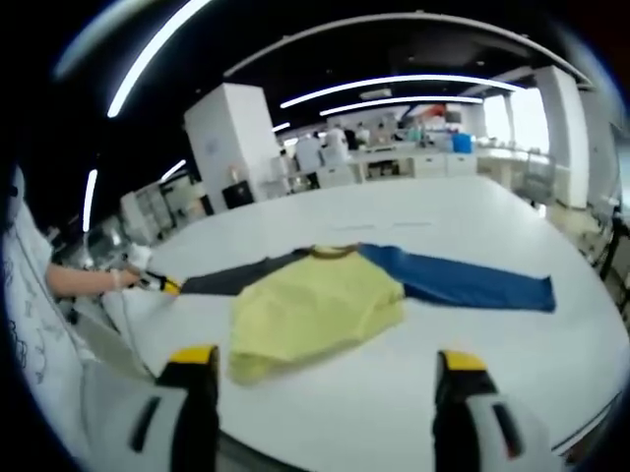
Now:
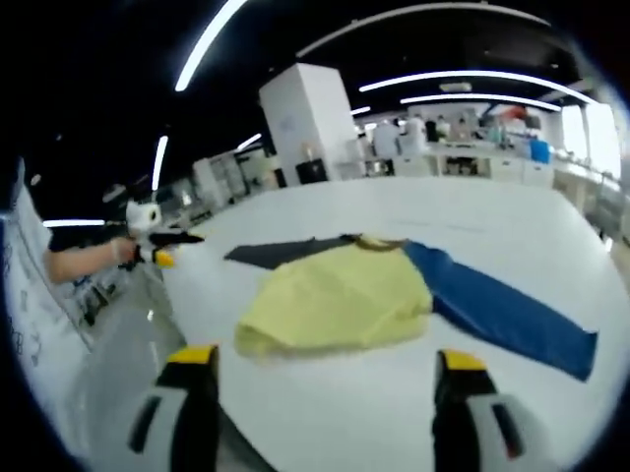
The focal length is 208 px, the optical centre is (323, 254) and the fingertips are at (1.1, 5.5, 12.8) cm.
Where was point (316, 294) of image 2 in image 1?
[292, 308]
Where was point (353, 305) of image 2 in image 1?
[332, 309]
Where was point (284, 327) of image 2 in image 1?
[276, 345]
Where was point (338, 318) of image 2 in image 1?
[323, 324]
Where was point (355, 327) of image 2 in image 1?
[344, 328]
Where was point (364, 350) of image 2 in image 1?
[359, 345]
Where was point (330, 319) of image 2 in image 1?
[316, 327]
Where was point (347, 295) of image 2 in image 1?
[323, 302]
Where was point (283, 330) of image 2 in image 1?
[276, 348]
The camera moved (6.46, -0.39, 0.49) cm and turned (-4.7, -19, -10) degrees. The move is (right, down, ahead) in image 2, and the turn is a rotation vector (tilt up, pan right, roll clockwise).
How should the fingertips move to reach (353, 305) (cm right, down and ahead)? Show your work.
In image 1: (332, 309)
Lens distortion: small
Without the rotation = (332, 309) rotated by (4.7, 19, 10) degrees = (395, 301)
Disparity in x = 395 - 353 = 42 px
Pixels from centre = 395 - 323 = 72 px
Depth = (focal length * move right - pixels from centre * move ahead) / disparity = (208 * 6.46 - 72 * 0.49) / 42 = (1343.68 - 35.28) / 42 = 1308.4 / 42 = 31.2 cm
Right of the camera ≈ 4.7 cm
Down from the camera ≈ 7.9 cm
Offset = (right, down, depth) - fingertips = (4.7, 7.9, 31.2) - (1.1, 5.5, 12.8) = (3.6, 2.4, 18.4) cm
Is that point where the fingertips would close? no
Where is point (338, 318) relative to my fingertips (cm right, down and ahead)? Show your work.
In image 1: (323, 324)
Lens distortion: small
Without the rotation = (323, 324) rotated by (4.7, 19, 10) degrees = (382, 313)
Disparity in x = 382 - 338 = 44 px
Pixels from centre = 382 - 323 = 59 px
Depth = (focal length * move right - pixels from centre * move ahead) / disparity = (208 * 6.46 - 59 * 0.49) / 44 = (1343.68 - 28.91) / 44 = 1314.77 / 44 = 29.9 cm
Right of the camera ≈ 2.2 cm
Down from the camera ≈ 9.4 cm
Offset = (right, down, depth) - fingertips = (2.2, 9.4, 29.9) - (1.1, 5.5, 12.8) = (1.1, 3.9, 17.1) cm
Is that point where the fingertips would close? no
